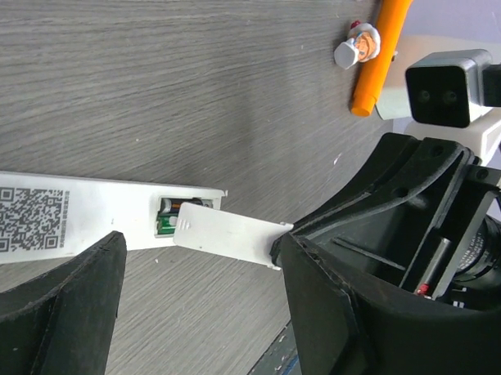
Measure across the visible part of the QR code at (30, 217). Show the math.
True size ≈ 2.5 cm
Edge pixels: (29, 250), (32, 189)
Size in the image = sqrt((32 - 29)^2 + (250 - 189)^2) = 61 px
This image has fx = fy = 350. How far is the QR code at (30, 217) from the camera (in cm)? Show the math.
Depth = focal length * true size / size in the image = 350 * 2.5 / 61 = 14.3 cm
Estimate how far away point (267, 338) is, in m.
0.369
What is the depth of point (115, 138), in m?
0.192
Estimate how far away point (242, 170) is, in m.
0.291
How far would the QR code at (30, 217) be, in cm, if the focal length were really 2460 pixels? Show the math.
Depth = focal length * true size / size in the image = 2460 * 2.5 / 61 = 100.8 cm
